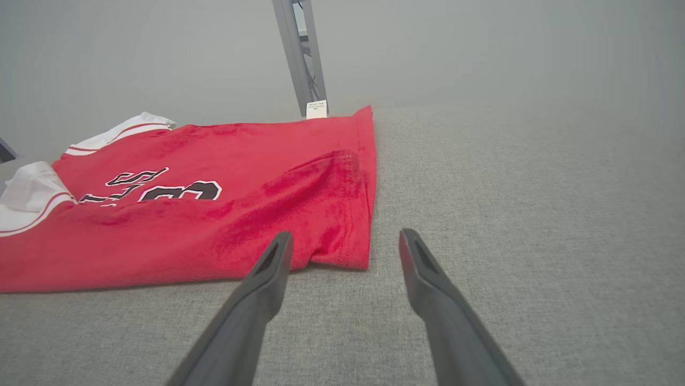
Question: Say whether the spot at pixel (269, 37) sits closer to the lens than the spot at pixel (278, 187) does. True or false?
Answer: false

Question: From where the camera is, is the spot at pixel (619, 207) the more distant one compared to the spot at pixel (296, 141)? True or false?
Answer: false

Question: The spot at pixel (601, 60) is it farther from camera than the spot at pixel (210, 240)? True or false?
Answer: true

Question: Estimate how far from the lens the spot at pixel (159, 309) is.
Answer: 0.159 m

